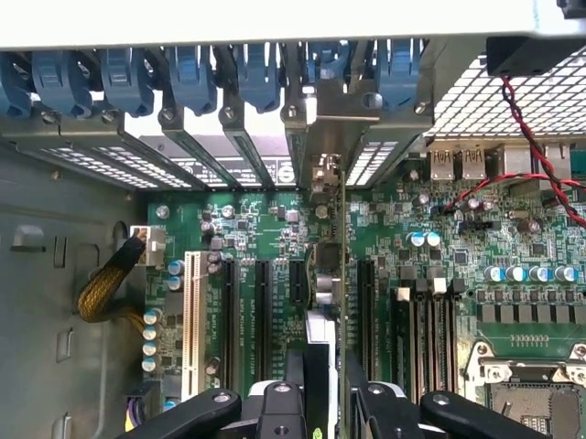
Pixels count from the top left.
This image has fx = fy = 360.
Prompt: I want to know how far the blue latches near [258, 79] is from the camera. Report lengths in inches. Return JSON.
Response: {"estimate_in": 4.1}

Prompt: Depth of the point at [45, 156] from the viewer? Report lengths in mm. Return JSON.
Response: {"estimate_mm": 139}

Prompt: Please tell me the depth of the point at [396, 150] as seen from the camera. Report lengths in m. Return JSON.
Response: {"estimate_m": 0.142}

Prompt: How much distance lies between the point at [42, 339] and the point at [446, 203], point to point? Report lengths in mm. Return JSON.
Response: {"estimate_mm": 220}

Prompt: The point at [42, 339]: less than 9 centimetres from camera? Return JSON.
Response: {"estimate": false}

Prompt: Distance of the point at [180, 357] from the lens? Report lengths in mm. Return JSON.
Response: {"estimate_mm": 219}

